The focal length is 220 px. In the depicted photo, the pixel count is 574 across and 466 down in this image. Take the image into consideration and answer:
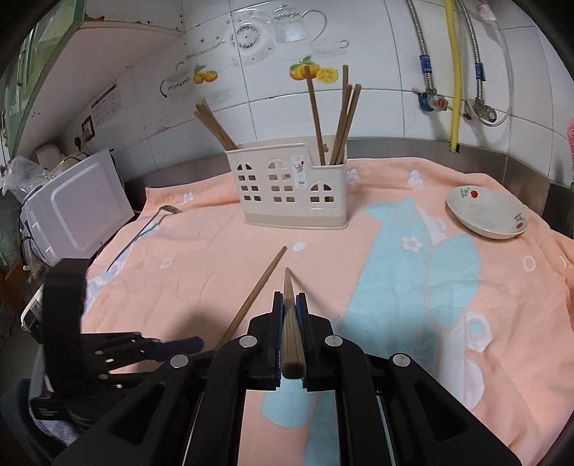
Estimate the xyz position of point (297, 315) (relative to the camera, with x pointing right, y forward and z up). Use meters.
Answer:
(0.006, 0.105, -0.035)

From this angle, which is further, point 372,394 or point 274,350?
point 274,350

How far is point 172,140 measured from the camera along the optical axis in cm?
48.9

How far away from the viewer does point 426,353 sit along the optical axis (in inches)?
6.26

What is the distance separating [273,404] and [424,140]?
0.52 metres

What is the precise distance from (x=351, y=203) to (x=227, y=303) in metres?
0.29

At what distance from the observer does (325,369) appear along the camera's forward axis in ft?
0.23

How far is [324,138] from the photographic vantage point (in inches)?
12.71

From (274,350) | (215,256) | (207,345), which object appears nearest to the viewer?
(274,350)

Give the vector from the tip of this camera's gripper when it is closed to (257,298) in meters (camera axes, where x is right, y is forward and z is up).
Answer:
(-0.036, 0.131, -0.029)

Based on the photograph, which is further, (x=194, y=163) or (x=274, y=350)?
(x=194, y=163)

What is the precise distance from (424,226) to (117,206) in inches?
29.77

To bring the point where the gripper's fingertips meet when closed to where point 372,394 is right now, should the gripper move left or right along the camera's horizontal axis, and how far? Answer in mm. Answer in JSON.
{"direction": "right", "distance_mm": 24}

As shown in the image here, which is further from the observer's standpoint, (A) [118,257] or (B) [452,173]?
(A) [118,257]

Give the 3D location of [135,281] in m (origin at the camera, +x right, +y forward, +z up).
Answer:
(-0.267, 0.320, -0.066)

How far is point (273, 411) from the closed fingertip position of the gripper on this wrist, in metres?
0.11

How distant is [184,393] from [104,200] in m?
0.64

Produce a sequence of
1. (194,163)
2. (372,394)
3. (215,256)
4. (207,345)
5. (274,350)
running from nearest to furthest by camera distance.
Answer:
(372,394) < (274,350) < (207,345) < (215,256) < (194,163)

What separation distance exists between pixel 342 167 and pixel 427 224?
7.19 inches

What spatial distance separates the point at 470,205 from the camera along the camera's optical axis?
1.059ft

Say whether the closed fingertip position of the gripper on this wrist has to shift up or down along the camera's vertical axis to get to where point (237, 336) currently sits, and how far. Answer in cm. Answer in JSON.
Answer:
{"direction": "down", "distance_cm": 6.3}

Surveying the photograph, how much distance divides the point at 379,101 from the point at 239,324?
47.1 cm

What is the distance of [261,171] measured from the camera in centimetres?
33.3

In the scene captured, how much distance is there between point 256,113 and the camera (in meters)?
0.42

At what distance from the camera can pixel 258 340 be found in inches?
3.10

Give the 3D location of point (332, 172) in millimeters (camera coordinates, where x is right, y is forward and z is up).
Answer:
(65, 299, 102)

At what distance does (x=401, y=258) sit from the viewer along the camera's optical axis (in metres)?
0.27
